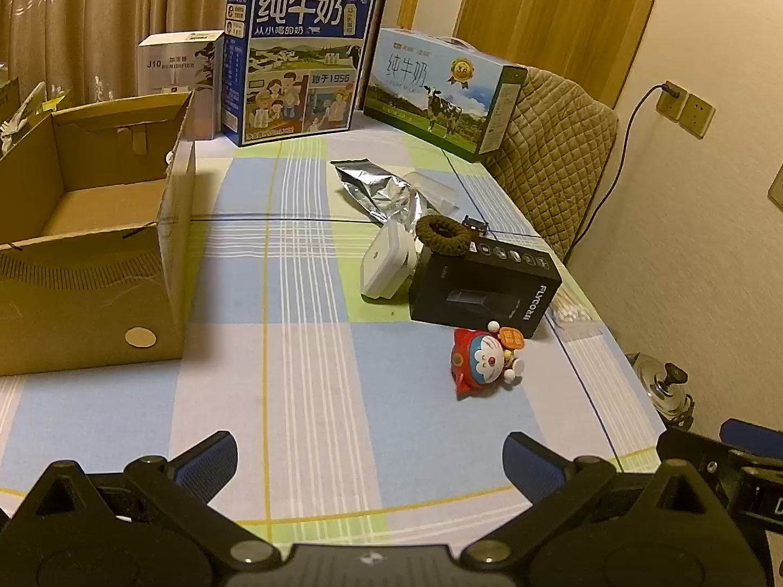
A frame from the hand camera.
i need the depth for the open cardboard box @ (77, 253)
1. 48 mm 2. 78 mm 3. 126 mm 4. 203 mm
4.
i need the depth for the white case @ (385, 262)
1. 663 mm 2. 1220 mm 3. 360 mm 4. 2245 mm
3.
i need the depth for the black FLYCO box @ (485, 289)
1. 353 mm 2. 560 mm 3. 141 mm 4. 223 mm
1.
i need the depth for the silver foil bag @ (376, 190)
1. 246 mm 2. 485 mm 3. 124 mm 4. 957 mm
2.
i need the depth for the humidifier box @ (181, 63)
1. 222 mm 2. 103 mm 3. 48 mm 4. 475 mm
4.
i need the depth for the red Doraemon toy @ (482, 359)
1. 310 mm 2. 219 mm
1.
